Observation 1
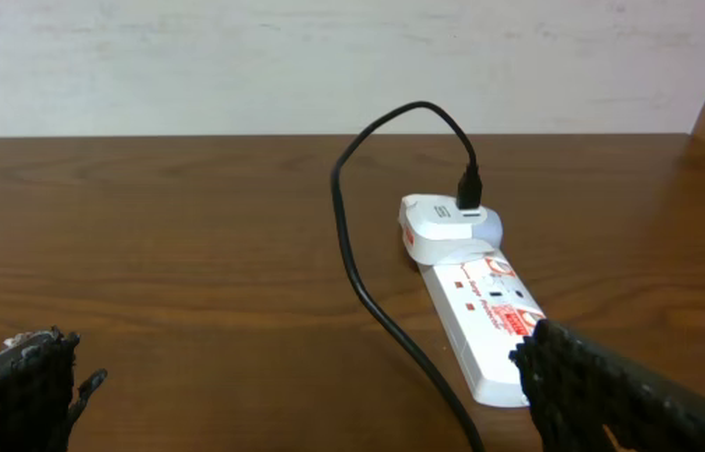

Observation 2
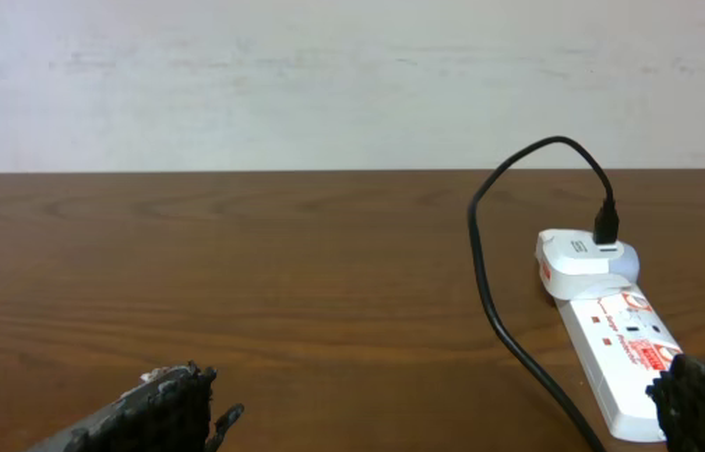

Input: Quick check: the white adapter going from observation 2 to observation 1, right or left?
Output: Left
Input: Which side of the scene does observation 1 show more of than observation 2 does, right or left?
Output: Right
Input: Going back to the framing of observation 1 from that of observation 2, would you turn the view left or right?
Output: Right
